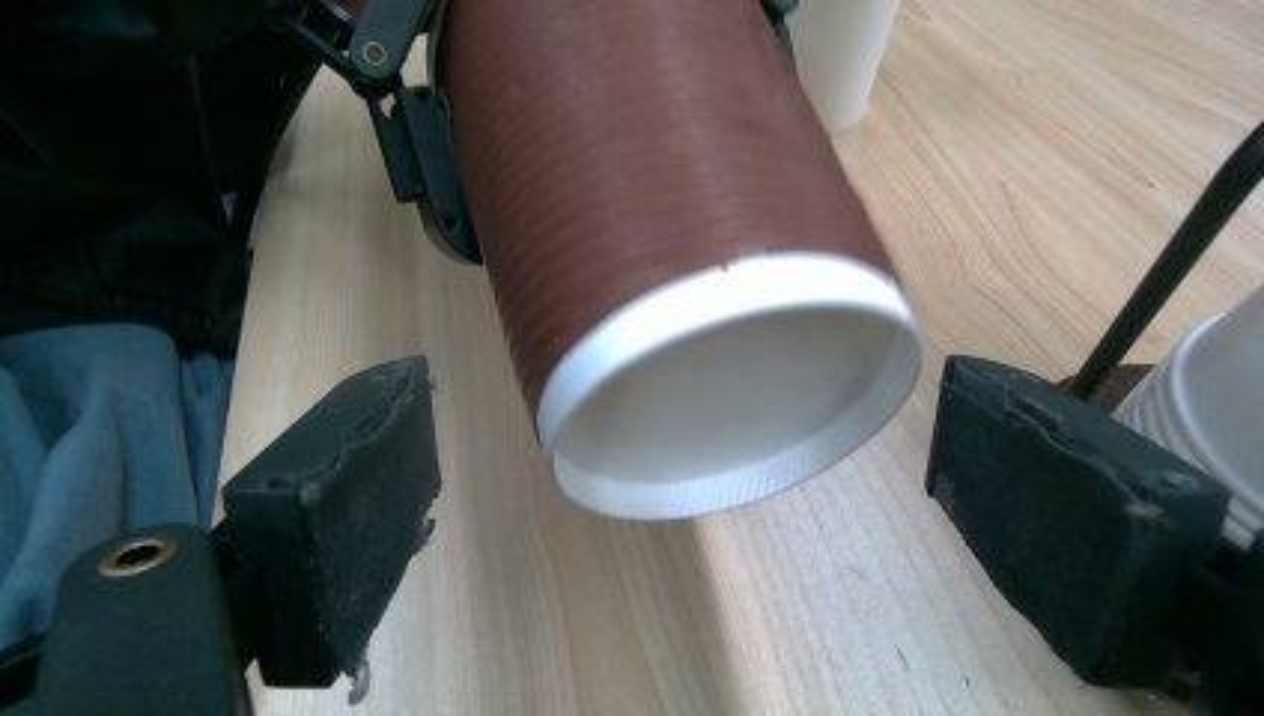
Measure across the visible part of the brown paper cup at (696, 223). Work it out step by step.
Real size ≈ 6.1 cm
Edge pixels: (492, 284), (843, 180)
Apparent size = √((843 − 492)² + (284 − 180)²) = 366 px
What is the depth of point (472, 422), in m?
0.244
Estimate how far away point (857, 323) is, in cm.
9.7
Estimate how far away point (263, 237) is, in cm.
32.4
